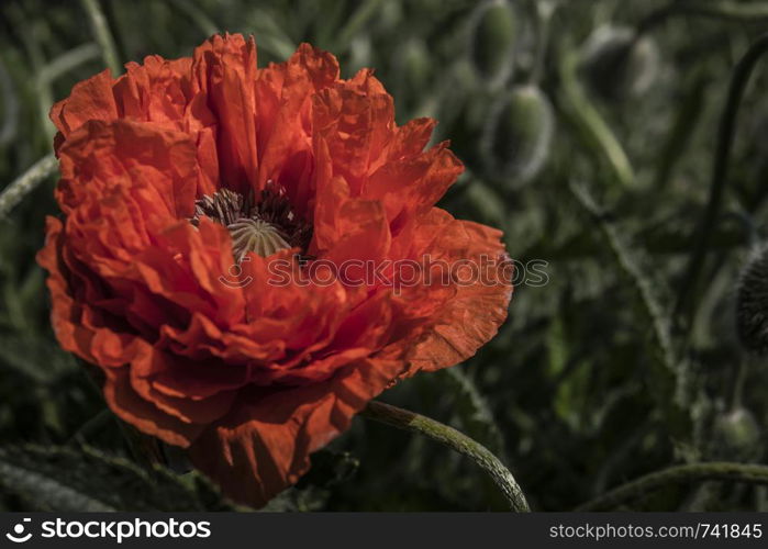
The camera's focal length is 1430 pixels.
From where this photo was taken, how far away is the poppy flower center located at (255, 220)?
~33.1 centimeters.
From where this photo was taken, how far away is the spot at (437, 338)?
~30.4 centimeters.
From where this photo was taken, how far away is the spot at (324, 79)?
~32.4 centimeters.
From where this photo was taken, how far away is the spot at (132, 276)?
~28.0 centimeters.
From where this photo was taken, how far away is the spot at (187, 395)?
~27.8 centimeters.
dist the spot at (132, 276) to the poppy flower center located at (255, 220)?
~5.6 centimeters.
